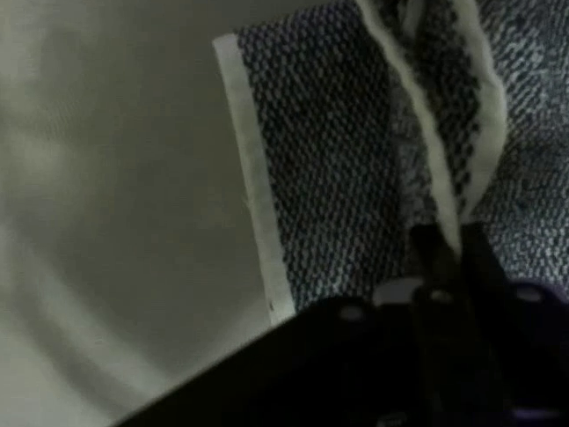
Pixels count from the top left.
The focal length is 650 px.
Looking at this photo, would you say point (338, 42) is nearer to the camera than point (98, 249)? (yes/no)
Yes.

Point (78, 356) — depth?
It's about 24.4 centimeters away.

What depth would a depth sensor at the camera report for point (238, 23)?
Roughly 23.6 centimeters.

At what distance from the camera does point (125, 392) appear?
That's 24.4 centimeters.

